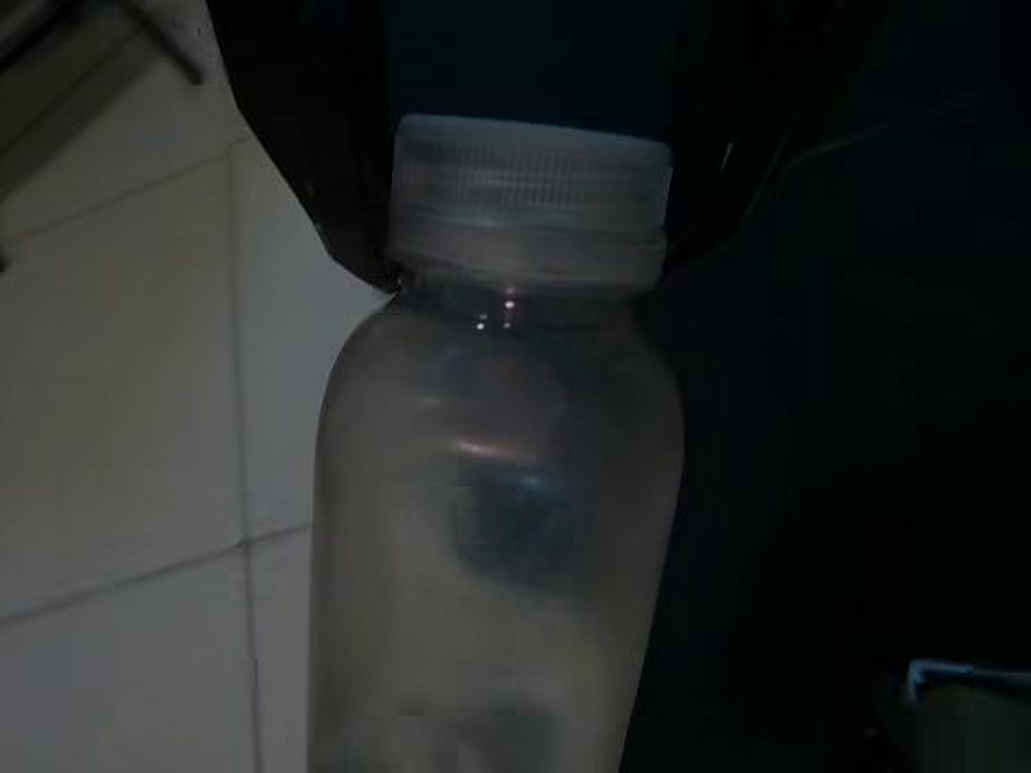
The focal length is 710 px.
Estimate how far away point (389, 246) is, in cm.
8.4
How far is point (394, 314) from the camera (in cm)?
9.0
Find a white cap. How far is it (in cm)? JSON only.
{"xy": [500, 201], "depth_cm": 7.6}
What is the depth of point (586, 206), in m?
0.076
